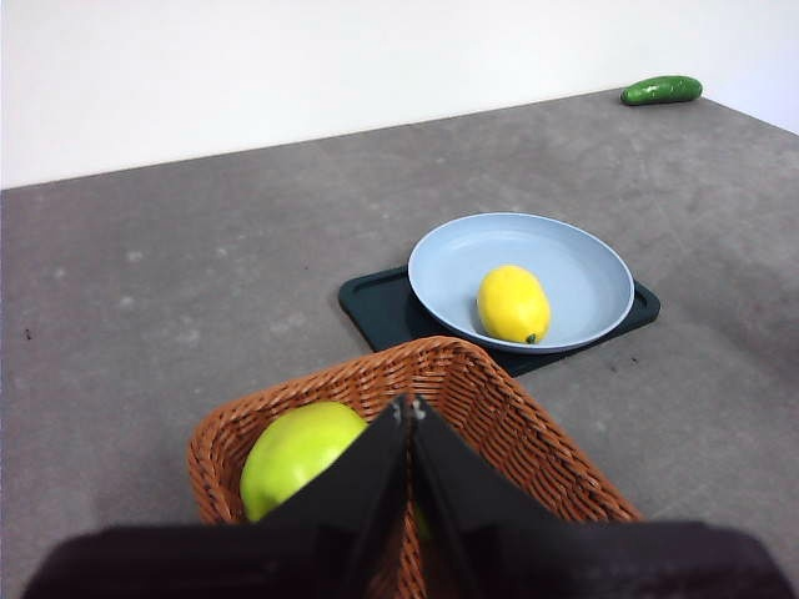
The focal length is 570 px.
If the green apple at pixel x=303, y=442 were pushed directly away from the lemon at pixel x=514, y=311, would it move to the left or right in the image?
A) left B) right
A)

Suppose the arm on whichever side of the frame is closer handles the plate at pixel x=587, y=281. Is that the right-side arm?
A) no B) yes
B)

